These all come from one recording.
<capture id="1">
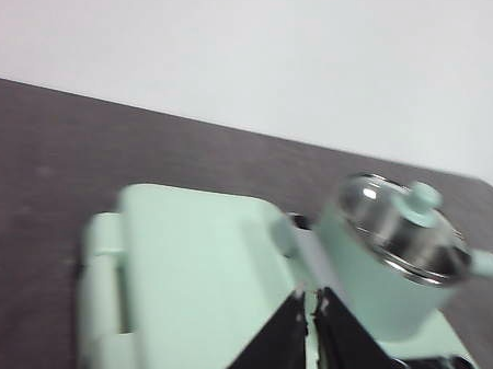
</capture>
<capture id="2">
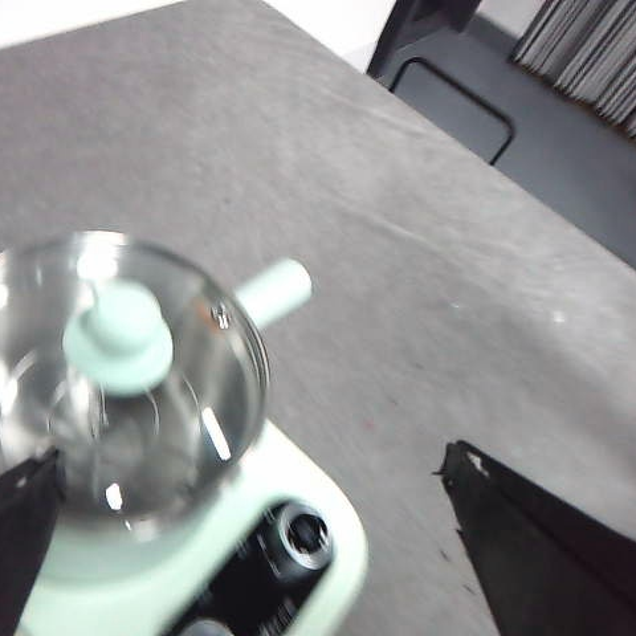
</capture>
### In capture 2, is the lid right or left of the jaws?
left

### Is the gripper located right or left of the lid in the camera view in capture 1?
left

